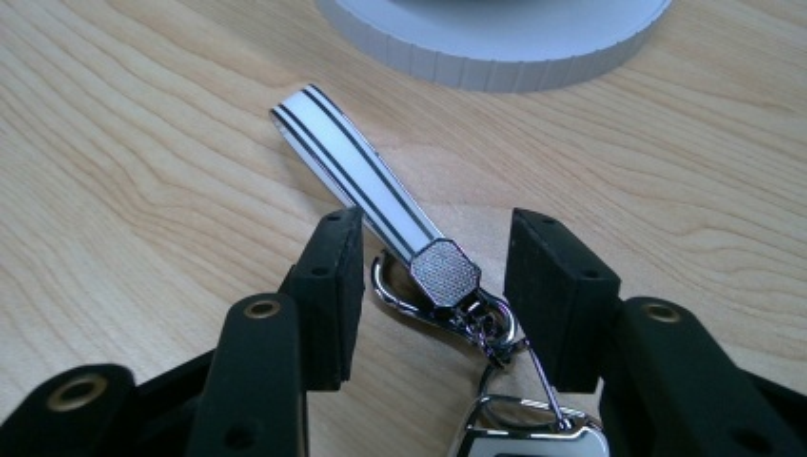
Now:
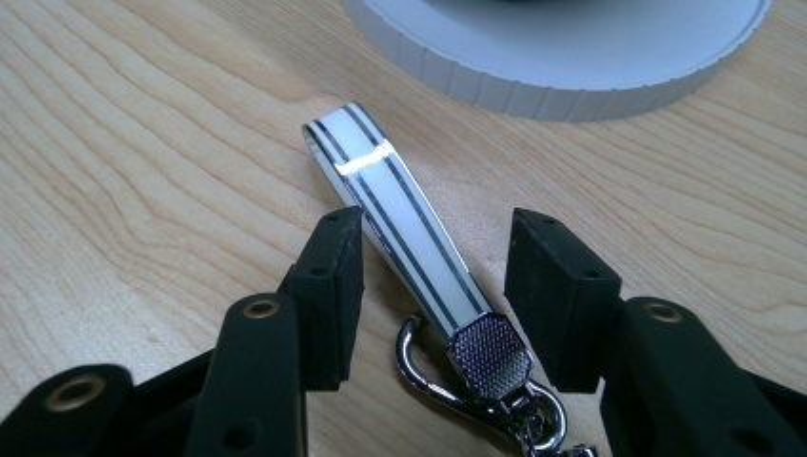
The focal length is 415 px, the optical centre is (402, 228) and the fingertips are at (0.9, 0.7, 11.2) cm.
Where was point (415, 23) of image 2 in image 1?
[380, 16]
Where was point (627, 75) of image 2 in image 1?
[558, 48]
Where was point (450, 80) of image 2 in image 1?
[411, 61]
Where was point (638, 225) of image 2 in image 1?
[577, 171]
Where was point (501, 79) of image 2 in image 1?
[453, 56]
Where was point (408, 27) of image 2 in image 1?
[373, 19]
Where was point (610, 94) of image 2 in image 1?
[545, 64]
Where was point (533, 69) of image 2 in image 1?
[477, 47]
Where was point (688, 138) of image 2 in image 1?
[618, 101]
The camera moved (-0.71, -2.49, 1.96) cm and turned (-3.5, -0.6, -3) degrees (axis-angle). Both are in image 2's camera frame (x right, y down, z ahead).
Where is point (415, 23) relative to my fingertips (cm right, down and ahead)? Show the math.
Same point in image 1: (380, 16)
Lens distortion: small
Without the rotation = (380, 16) rotated by (3.5, 0.6, 3) degrees = (396, -18)
Disparity in y = -18 − 23 = -41 px
Pixels from centre = -18 − 228 = -246 px
Depth = (focal length × move down − pixels from centre × move ahead) / disparity = (415 × (-2.49) − (-246) × 1.96) / (-41) = (-1033.35 − (-482.16)) / (-41) = -551.19 / (-41) = 13.4 cm
Right of the camera = (x − centre x) × depth / focal length = (415 − 402) × 13.4 / 415 = 0.4 cm
Down from the camera = (y − centre y) × depth / focal length = (23 − 228) × 13.4 / 415 = -6.6 cm
Offset = (right, down, depth) − fingertips = (0.4, -6.6, 13.4) − (0.9, 0.7, 11.2) = (-0.5, -7.3, 2.2) cm
Between the fingers? no
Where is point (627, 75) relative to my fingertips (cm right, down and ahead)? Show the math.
Same point in image 1: (558, 48)
Lens distortion: small
Without the rotation = (558, 48) rotated by (3.5, 0.6, 3) degrees = (578, 25)
Disparity in y = 25 − 75 = -50 px
Pixels from centre = 25 − 228 = -203 px
Depth = (focal length × move down − pixels from centre × move ahead) / disparity = (415 × (-2.49) − (-203) × 1.96) / (-50) = (-1033.35 − (-397.88)) / (-50) = -635.47 / (-50) = 12.7 cm
Right of the camera = (x − centre x) × depth / focal length = (627 − 402) × 12.7 / 415 = 6.9 cm
Down from the camera = (y − centre y) × depth / focal length = (75 − 228) × 12.7 / 415 = -4.7 cm
Offset = (right, down, depth) − fingertips = (6.9, -4.7, 12.7) − (0.9, 0.7, 11.2) = (6.0, -5.4, 1.5) cm
Between the fingers? no
